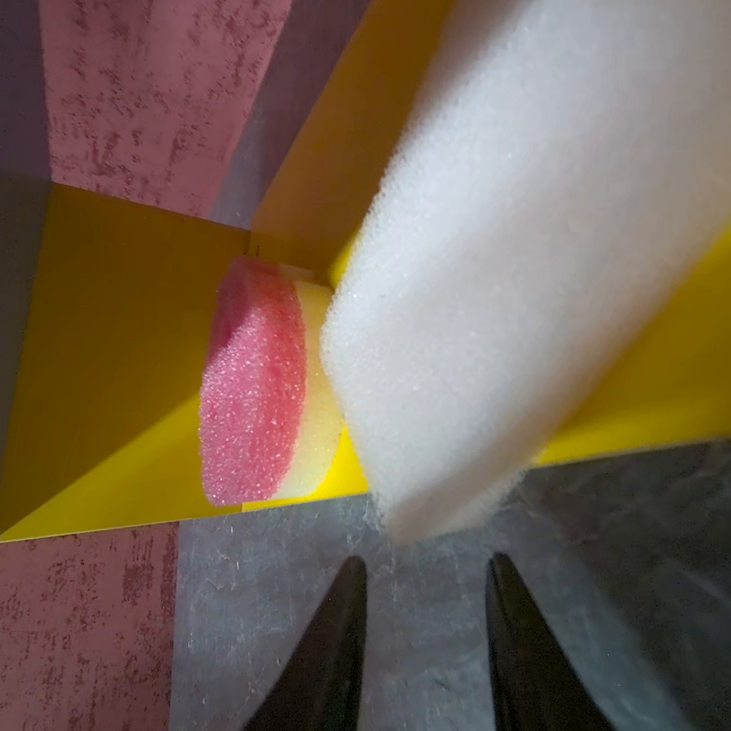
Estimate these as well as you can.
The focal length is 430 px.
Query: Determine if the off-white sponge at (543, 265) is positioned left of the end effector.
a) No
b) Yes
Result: a
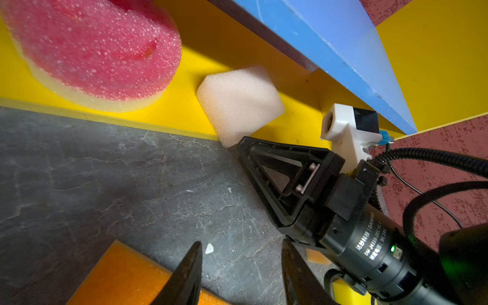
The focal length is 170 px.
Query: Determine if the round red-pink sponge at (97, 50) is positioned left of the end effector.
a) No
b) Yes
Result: b
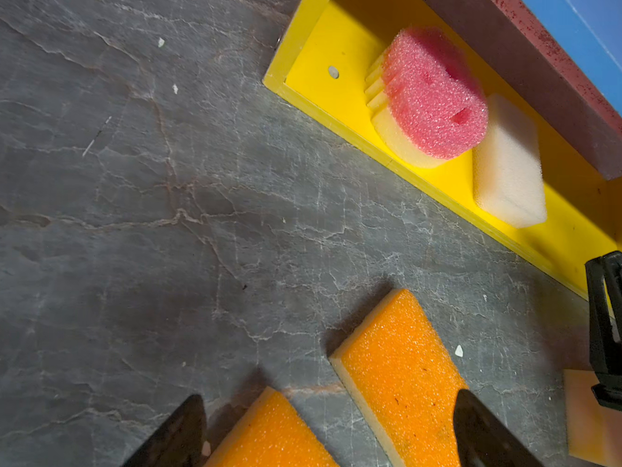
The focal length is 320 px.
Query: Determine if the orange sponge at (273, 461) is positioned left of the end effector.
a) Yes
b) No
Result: a
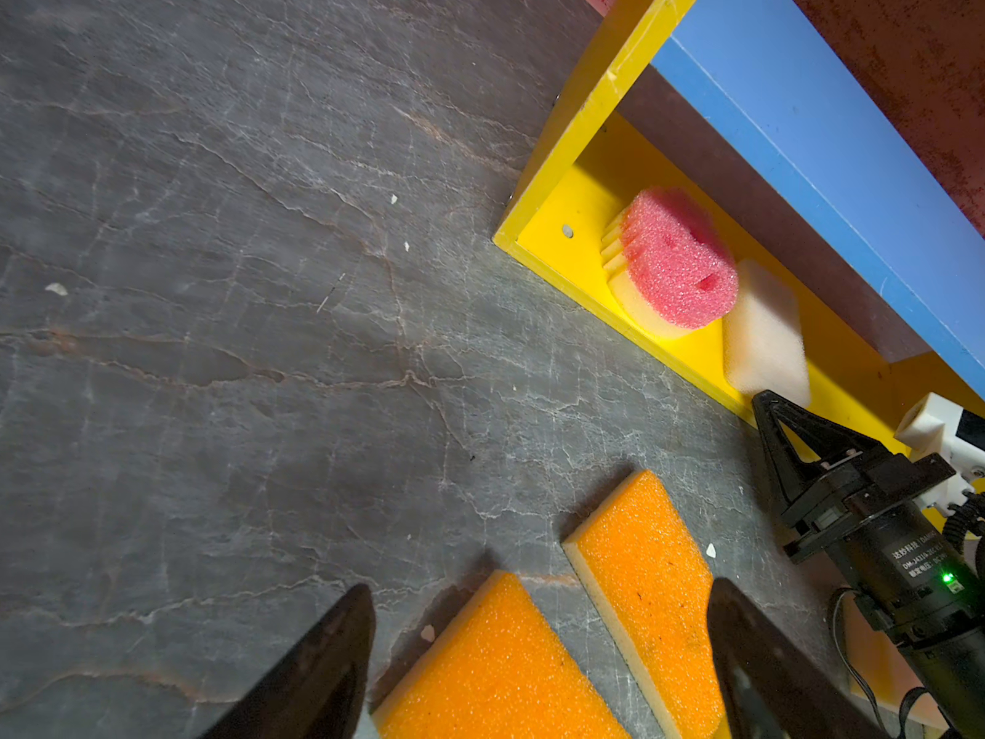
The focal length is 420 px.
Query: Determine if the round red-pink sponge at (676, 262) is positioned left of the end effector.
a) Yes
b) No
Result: b
